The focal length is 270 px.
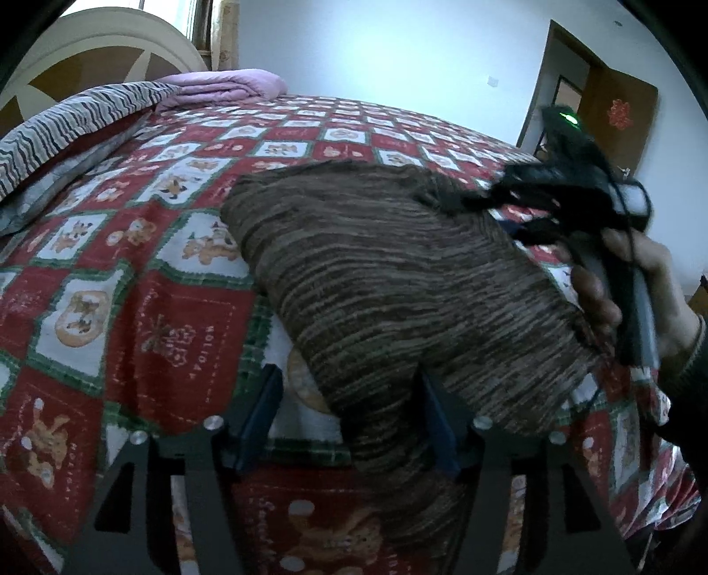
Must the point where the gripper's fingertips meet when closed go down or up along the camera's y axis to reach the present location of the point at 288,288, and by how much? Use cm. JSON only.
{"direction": "up", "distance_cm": 4.0}

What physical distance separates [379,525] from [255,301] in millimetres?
129

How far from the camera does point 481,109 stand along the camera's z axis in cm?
160.3

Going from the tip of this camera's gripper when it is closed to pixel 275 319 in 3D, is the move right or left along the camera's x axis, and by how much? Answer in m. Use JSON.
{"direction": "left", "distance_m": 0.037}

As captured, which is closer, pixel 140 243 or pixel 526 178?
pixel 526 178

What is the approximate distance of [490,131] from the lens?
1730 millimetres

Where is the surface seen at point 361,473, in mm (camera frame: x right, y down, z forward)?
(6, 73, 97)

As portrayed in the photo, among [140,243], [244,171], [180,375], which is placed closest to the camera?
[180,375]

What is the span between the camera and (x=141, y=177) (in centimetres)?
24.0

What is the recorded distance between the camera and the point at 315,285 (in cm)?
11.4

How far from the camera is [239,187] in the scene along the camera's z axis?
0.185 meters

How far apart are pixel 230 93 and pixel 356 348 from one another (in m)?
0.974

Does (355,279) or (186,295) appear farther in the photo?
(186,295)

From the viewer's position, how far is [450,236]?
0.553 ft

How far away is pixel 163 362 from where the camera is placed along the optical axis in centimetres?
10.8

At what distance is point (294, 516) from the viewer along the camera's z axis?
0.081m

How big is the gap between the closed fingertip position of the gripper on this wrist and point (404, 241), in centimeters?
8.0

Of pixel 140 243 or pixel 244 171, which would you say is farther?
pixel 244 171

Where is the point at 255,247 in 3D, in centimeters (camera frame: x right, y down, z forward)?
(-4.8, -2.8, 13.5)

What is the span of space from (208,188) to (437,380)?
263mm

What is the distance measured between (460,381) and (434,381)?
1.03 inches

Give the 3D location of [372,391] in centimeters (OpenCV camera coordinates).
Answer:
(1.0, 3.4, 9.7)

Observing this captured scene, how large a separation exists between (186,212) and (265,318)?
0.139 metres

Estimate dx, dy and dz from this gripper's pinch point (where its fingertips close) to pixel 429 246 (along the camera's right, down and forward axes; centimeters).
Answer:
(5.1, -6.8, 2.5)

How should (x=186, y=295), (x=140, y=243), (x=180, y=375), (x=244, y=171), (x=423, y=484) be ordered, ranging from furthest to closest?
(x=244, y=171), (x=140, y=243), (x=186, y=295), (x=180, y=375), (x=423, y=484)

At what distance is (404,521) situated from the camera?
78mm

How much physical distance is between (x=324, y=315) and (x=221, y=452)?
0.213ft
